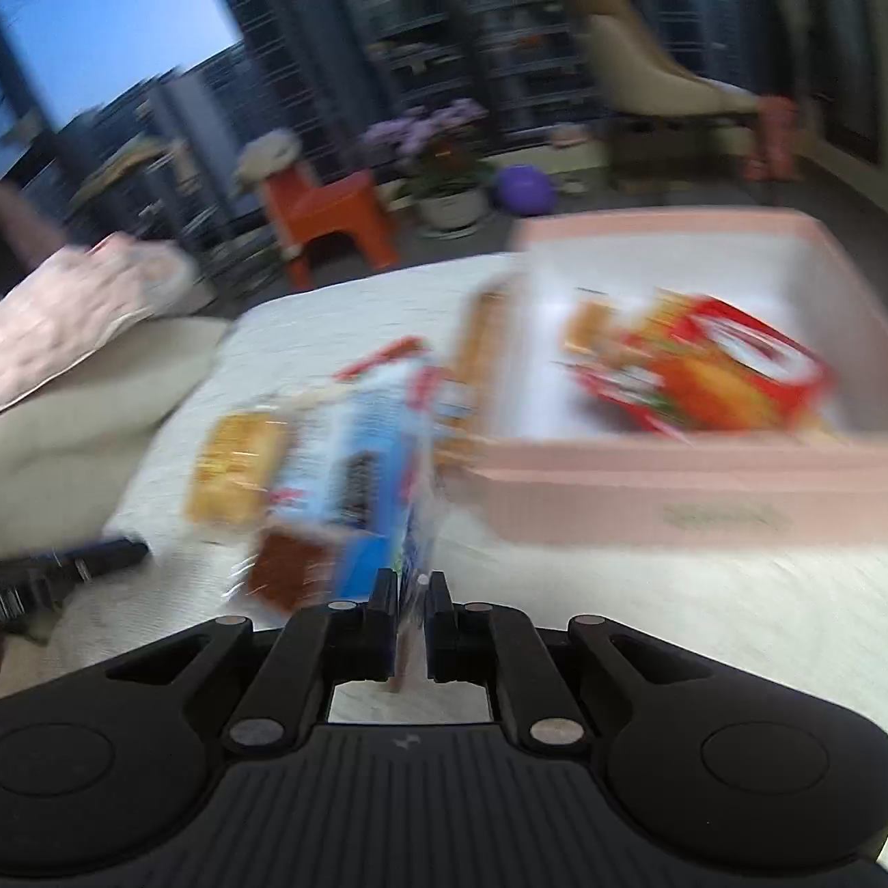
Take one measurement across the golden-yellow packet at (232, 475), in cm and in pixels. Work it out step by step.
Real size ≈ 7.5 cm
Endpoints: (215, 526), (257, 409)
Size in pixels = √((257 - 215)² + (526 - 409)²) = 124 px
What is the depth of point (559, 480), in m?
0.180
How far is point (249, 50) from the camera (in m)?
1.785
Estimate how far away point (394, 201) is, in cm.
180.9
